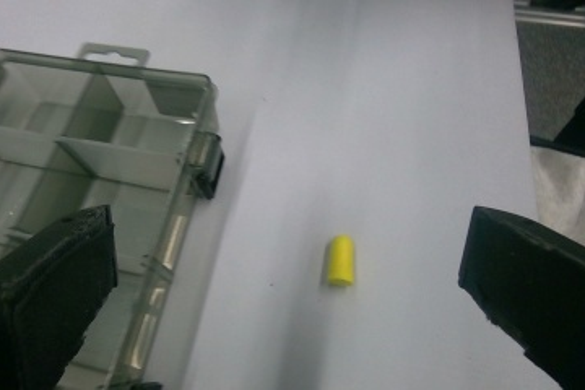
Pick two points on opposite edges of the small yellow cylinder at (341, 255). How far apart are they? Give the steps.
True span ≈ 2.4 cm
Endpoints: (341, 236), (341, 285)
Apparent span = 285 - 236 = 49 px
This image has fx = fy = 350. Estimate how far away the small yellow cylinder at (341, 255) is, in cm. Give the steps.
Distance from the camera = focal length * true span / apparent span = 350 * 2.4 / 49 = 17.1 cm
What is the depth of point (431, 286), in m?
0.175
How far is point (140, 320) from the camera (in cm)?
13.9
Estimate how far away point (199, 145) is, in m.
0.171
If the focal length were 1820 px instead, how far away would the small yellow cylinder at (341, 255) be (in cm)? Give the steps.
Distance from the camera = focal length * true span / apparent span = 1820 * 2.4 / 49 = 89.1 cm
